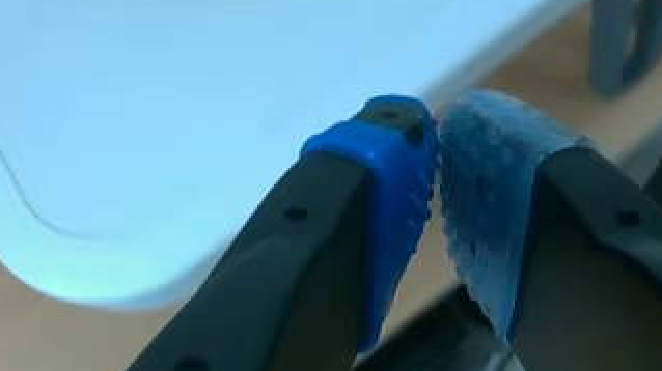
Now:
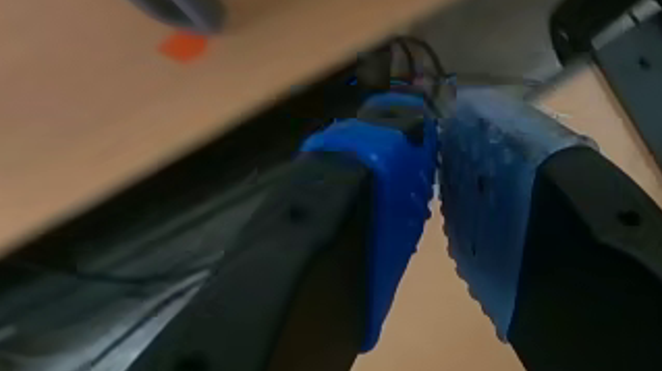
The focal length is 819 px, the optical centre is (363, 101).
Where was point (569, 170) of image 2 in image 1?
on the gripper
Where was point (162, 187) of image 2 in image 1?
out of view
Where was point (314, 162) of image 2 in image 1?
on the gripper
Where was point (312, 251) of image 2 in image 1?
on the gripper
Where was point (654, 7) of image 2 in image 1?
out of view
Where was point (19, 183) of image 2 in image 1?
out of view
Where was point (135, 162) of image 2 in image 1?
out of view
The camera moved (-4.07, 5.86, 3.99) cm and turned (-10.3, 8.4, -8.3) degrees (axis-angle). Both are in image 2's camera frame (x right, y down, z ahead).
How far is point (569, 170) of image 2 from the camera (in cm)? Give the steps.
Match in image 1: it moves with the camera, so can't triangulate
Estimated depth: about 10.1 cm
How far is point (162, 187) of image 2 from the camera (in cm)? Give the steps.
Match in image 1: out of view, so can't triangulate
Estimated depth: about 59.1 cm
